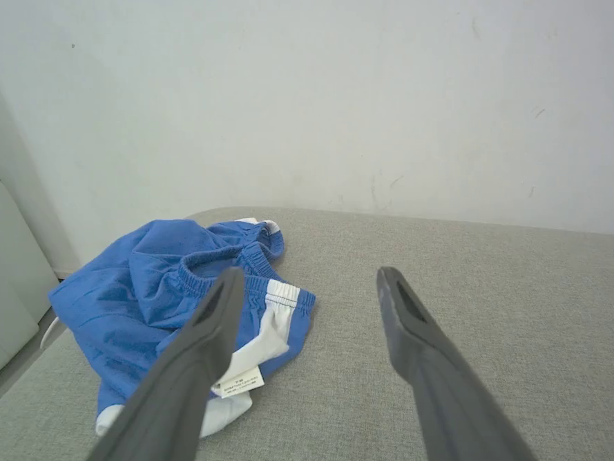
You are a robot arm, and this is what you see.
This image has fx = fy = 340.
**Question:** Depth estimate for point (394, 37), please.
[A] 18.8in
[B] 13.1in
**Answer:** [A] 18.8in

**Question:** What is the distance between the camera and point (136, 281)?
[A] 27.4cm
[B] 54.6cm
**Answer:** [A] 27.4cm

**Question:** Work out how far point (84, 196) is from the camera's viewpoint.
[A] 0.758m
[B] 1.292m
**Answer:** [A] 0.758m

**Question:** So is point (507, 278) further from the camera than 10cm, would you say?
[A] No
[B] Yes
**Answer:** [B] Yes

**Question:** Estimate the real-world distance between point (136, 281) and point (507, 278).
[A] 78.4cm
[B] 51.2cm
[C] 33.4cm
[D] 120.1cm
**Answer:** [C] 33.4cm

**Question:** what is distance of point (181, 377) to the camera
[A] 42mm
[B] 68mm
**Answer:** [B] 68mm

